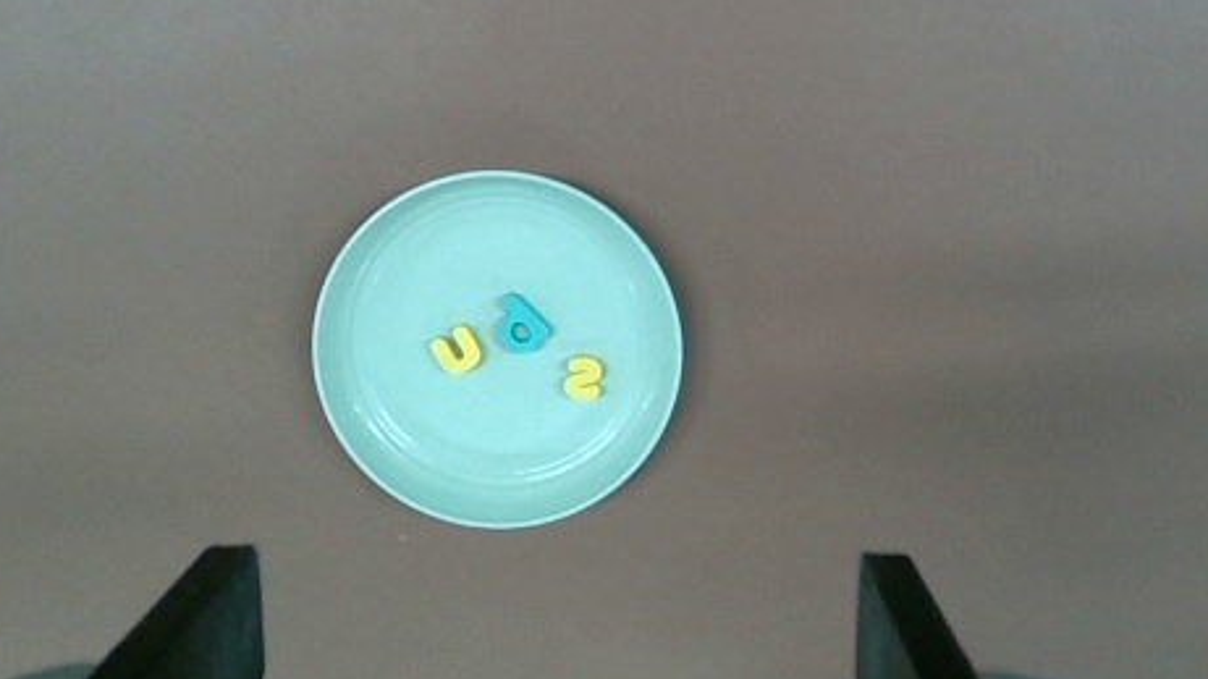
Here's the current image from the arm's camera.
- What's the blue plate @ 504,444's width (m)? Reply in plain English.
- Looks like 0.198 m.
